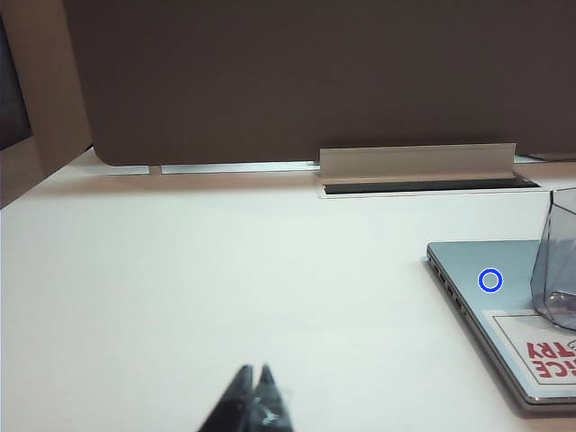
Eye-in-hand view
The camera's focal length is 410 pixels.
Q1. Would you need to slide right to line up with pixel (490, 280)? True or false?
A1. true

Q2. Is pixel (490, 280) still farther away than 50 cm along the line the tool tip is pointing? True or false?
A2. false

